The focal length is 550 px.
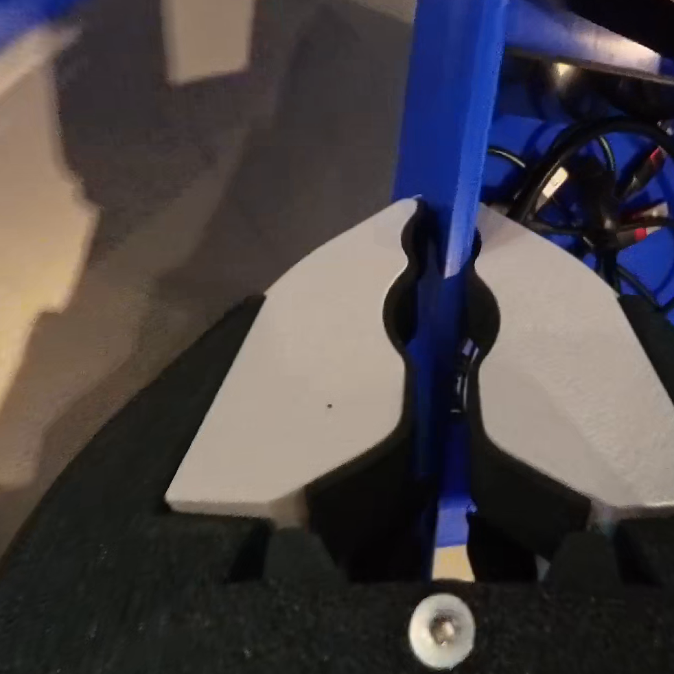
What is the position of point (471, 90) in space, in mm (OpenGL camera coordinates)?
(25, 46, -94)

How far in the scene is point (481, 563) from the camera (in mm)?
144

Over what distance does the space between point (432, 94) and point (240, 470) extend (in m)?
0.101

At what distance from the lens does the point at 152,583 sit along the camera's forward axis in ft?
0.212

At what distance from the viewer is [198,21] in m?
0.284

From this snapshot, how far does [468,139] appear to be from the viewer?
0.097m

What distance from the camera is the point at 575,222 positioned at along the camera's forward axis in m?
0.204

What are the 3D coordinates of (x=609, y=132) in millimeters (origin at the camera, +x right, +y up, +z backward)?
(106, 79, -188)

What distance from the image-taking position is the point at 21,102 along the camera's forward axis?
27.5 cm

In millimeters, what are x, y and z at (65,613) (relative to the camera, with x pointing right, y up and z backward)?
(-24, -25, -64)

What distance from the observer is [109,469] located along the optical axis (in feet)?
0.249

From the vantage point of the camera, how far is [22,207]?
285 millimetres

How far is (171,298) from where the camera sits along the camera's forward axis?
1.027 ft
